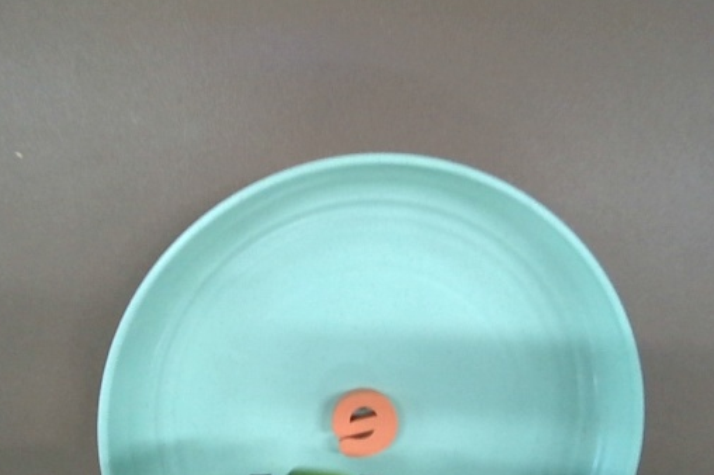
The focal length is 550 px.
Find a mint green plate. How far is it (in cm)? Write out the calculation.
Pixel: (411, 278)
Edge pixels: (111, 349), (641, 383)
Size in the image = √((641 − 111)² + (383 − 349)²) = 531 px
Physical size ≈ 19.0 cm
Distance from the camera = focal length × physical size ÷ size in the image = 550 × 19.0 ÷ 531 = 19.7 cm
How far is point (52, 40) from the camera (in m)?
0.19
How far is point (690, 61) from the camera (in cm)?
21.5
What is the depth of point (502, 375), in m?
0.22
